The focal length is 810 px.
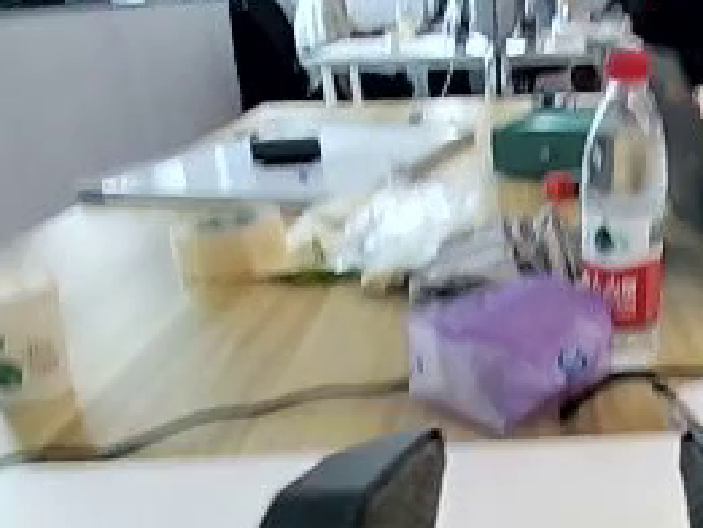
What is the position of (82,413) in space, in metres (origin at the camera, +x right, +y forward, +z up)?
(-0.192, 0.653, -0.113)

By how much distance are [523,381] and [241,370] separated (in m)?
0.258

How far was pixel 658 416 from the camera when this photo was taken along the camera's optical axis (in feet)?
1.718

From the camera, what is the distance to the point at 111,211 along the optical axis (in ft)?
4.127

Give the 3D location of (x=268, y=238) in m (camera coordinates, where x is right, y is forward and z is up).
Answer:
(-0.088, 0.966, 0.025)

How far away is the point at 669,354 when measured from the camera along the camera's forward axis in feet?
2.055

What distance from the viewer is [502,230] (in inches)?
30.84

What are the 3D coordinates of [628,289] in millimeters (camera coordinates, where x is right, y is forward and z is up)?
(204, 585, -17)

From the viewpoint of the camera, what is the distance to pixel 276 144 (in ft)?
4.710

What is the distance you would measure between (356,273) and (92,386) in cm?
29.0

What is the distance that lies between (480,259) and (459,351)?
20.6 cm

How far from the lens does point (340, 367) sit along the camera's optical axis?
2.228 feet

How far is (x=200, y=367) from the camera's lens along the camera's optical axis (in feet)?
2.339

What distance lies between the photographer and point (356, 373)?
663 millimetres

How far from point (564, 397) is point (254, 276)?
17.84 inches

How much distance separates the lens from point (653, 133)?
0.562 meters
